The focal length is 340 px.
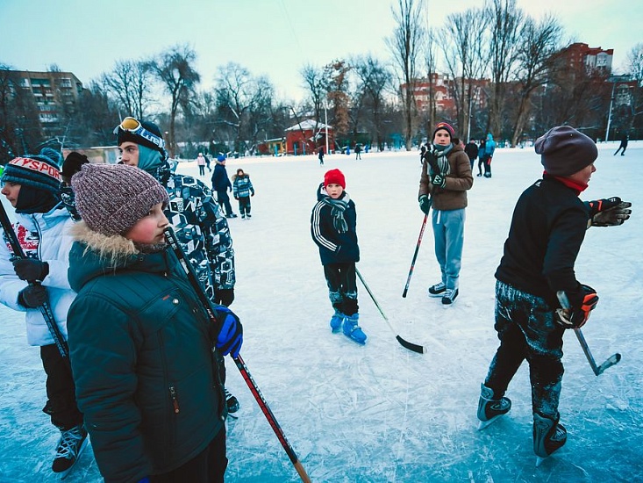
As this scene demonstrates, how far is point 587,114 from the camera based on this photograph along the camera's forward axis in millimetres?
45646

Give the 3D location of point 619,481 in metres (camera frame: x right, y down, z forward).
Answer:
(1.56, 1.25, 1.74)

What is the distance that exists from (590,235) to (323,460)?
19.4 ft

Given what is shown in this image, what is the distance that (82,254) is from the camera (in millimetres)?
1099

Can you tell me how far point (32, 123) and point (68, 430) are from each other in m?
37.5

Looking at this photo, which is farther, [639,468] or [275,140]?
[275,140]

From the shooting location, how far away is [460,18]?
37.7 meters

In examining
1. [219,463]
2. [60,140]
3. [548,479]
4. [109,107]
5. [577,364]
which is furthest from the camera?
[109,107]

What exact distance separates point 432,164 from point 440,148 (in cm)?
18

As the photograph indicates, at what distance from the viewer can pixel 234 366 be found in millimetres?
2953

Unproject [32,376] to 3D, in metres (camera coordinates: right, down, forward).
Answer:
(-2.42, 1.13, 2.99)

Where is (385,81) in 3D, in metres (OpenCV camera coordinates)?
(9.14, -22.69, 48.50)

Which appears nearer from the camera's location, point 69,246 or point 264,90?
point 69,246

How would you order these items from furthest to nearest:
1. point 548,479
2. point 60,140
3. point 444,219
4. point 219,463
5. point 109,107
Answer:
point 109,107 > point 60,140 > point 444,219 > point 548,479 > point 219,463

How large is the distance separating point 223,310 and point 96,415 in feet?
1.80

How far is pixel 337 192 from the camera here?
295 centimetres

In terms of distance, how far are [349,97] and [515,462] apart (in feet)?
170

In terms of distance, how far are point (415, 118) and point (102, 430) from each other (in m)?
45.9

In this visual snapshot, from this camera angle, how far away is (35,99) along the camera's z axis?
36.2m

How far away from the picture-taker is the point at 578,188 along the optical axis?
1.56m

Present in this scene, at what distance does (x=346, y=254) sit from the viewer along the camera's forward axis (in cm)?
300

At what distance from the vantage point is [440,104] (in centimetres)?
7531
